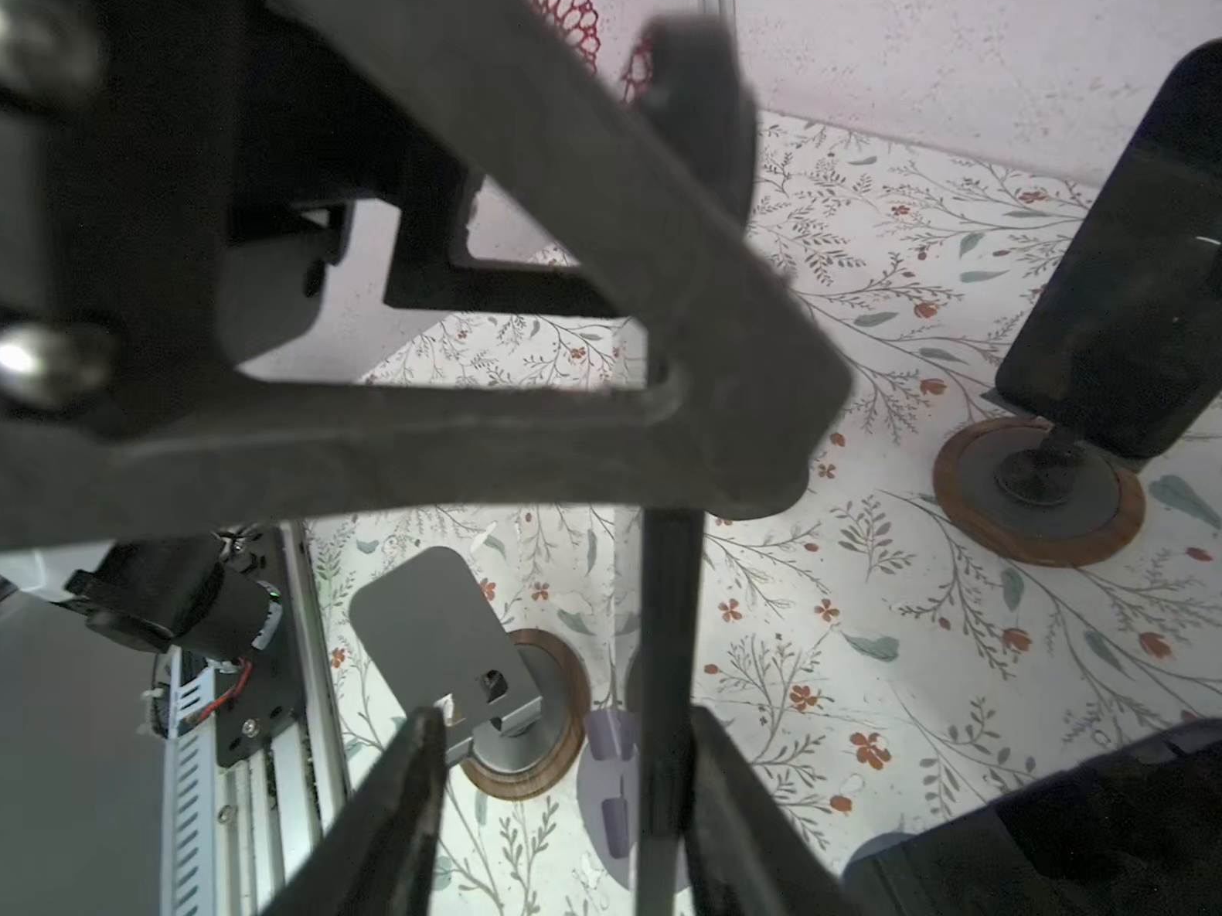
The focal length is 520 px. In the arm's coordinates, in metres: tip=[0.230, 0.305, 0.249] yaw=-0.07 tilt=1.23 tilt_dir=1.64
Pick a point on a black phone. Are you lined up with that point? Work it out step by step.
Black phone: pixel (1177, 283)
Going straight down, the gripper lands at: (556, 733)
Gap right in the image ≈ 0.233 m
Gap up in the image ≈ 0.157 m
Image right, in the arm's axes = (cos(yaw), sin(yaw)) = (cos(-0.07), sin(-0.07)) = (0.998, -0.070)
Image up, in the arm's axes = (-sin(yaw), cos(yaw)) = (0.070, 0.998)
Move = gap right × image right + gap up × image up = 0.233 × (0.998, -0.070) + 0.157 × (0.070, 0.998) = (0.244, 0.140) m
Target = tip + move = (0.230, 0.305) + (0.244, 0.140) = (0.474, 0.445) m
Length of the move = √(0.244² + 0.140²) = 0.281 m
Lined up (within 0.02 m)? 0.281 ≥ 0.02, so no
